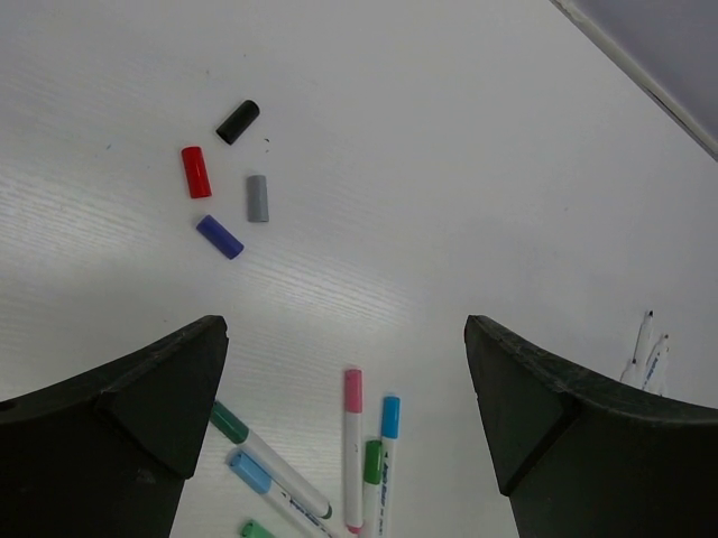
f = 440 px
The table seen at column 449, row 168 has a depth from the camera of 0.375 m.
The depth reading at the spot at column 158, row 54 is 0.261 m.
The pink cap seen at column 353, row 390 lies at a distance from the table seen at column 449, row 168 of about 0.200 m.
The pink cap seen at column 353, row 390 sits 0.325 m from the camera.
